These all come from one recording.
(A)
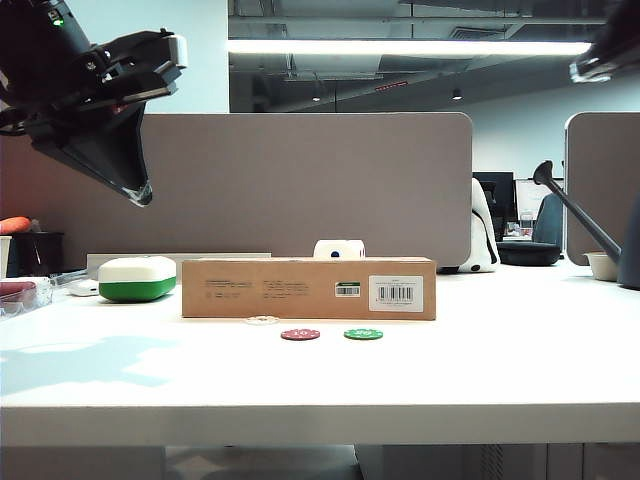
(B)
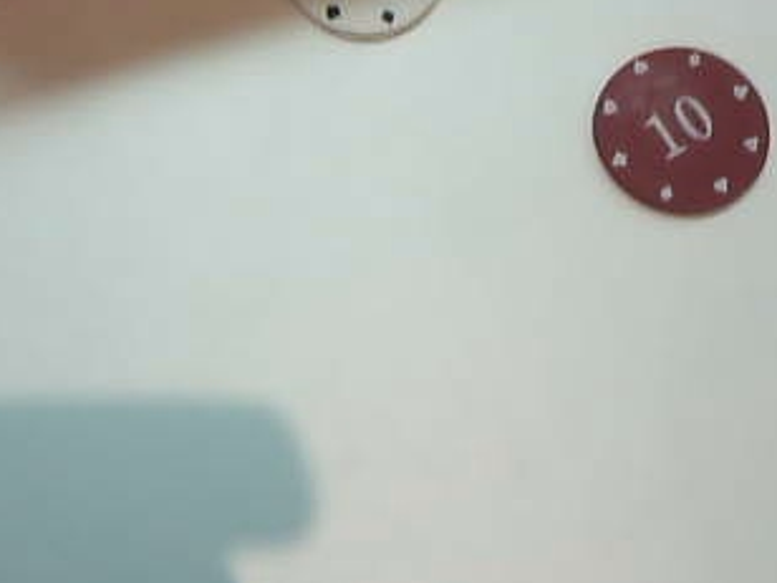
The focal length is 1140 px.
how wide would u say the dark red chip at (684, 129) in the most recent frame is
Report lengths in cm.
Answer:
3.9 cm
